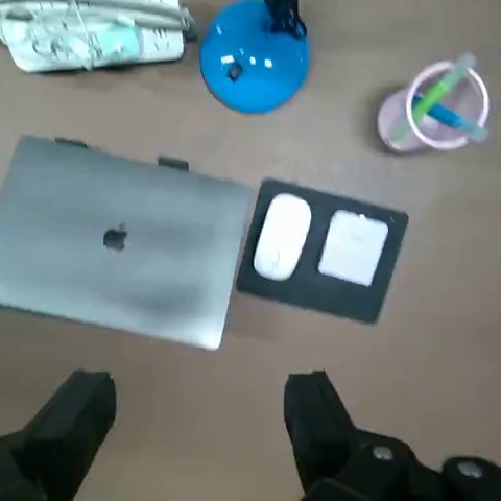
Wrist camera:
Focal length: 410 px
* **the white mouse actual length:** 0.115m.
* **width (the white mouse):** 0.057m.
